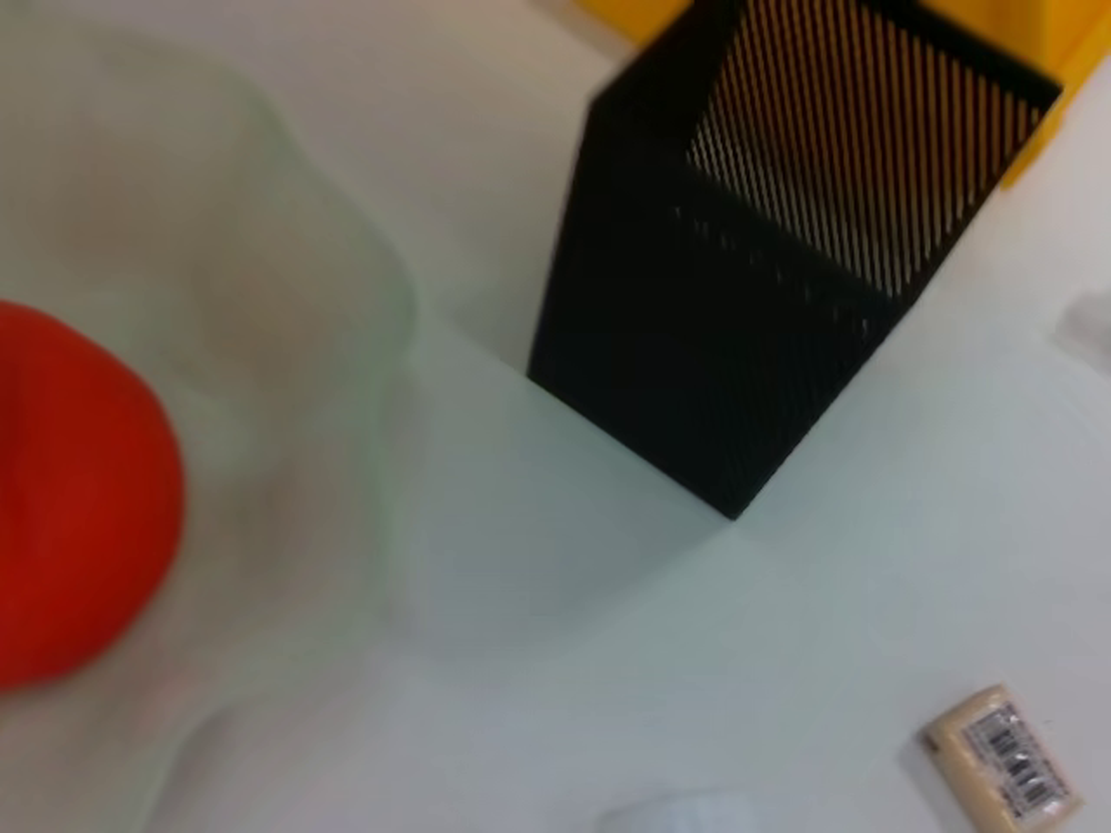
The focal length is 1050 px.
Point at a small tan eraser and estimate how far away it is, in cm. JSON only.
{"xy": [1000, 771], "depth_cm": 25.1}
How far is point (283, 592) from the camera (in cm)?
24.7
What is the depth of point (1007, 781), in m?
0.250
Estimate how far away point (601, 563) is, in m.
0.273
